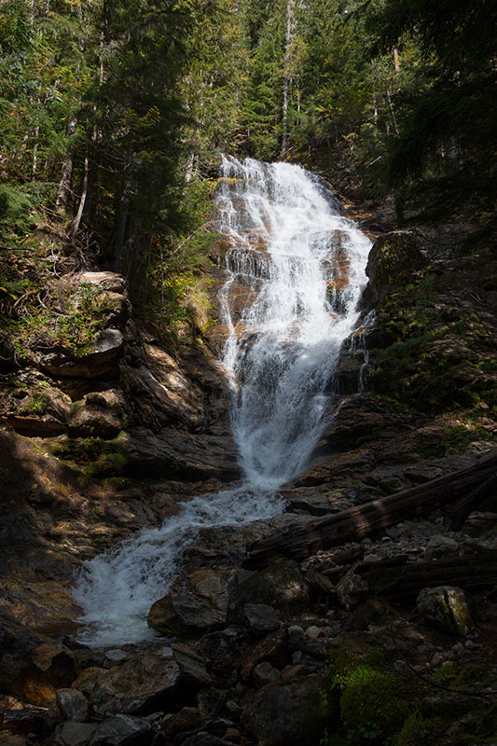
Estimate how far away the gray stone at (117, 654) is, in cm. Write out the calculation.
Edge pixels: (105, 656), (126, 654)
Physical size ≈ 23.8 cm
Apparent size = √((126 − 105)² + (656 − 654)²) = 21 px
Focal length ≈ 410 px
Depth = focal length × physical size / apparent size = 410 × 23.8 / 21 = 464.7 cm
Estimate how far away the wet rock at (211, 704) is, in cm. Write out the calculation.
Edge pixels: (211, 686), (211, 719)
Physical size ≈ 25.9 cm
Apparent size = 719 − 686 = 33 px
Depth = focal length × physical size / apparent size = 410 × 25.9 / 33 = 321.8 cm
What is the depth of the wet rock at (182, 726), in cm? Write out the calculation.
Edge pixels: (153, 741), (201, 712)
Physical size ≈ 41.5 cm
Apparent size = √((201 − 153)² + (741 − 712)²) = 56 px
Depth = focal length × physical size / apparent size = 410 × 41.5 / 56 = 303.8 cm
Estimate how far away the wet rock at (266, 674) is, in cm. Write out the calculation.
Edge pixels: (254, 682), (280, 671)
Physical size ≈ 22.7 cm
Apparent size = √((280 − 254)² + (682 − 671)²) = 28 px
Depth = focal length × physical size / apparent size = 410 × 22.7 / 28 = 332.4 cm
